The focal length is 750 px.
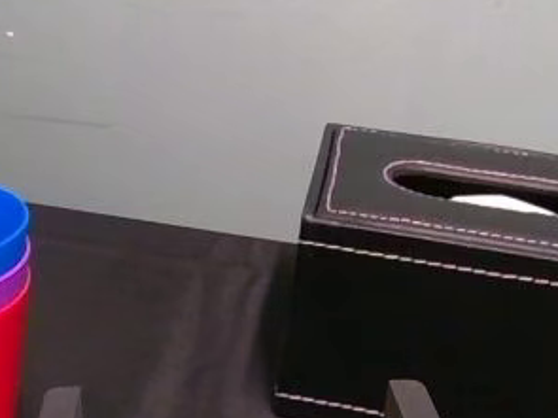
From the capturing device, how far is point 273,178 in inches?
30.76

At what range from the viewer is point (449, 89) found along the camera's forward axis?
0.733 metres

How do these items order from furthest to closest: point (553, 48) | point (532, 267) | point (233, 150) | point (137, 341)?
point (233, 150), point (553, 48), point (137, 341), point (532, 267)

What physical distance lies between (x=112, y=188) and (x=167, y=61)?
15.6cm

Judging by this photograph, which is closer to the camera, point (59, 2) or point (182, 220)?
point (59, 2)

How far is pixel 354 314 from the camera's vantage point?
11.89 inches

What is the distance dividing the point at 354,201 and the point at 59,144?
1.797 feet

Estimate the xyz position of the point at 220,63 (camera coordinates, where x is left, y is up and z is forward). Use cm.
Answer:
(5.9, 14.5, 73.5)

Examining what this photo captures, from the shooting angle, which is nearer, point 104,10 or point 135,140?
point 104,10

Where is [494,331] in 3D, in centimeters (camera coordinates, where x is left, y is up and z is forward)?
(-8.1, -4.7, 29.8)

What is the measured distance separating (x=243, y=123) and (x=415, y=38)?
0.607 ft

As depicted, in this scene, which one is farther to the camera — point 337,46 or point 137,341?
point 337,46

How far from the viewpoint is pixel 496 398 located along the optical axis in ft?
1.017

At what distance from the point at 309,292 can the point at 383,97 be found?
47.0 cm

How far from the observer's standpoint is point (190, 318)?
38.8cm

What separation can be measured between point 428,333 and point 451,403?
0.034m

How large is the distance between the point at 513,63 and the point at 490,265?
1.581 feet

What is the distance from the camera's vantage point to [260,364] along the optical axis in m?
0.361

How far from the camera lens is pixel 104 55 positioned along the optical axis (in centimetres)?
73.9

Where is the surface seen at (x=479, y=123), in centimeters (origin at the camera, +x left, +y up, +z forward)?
(-19.1, 8.3, 74.6)

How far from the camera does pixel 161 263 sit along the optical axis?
0.436 m

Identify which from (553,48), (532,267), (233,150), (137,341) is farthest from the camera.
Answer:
(233,150)

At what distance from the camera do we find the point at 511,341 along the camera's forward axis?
11.75 inches
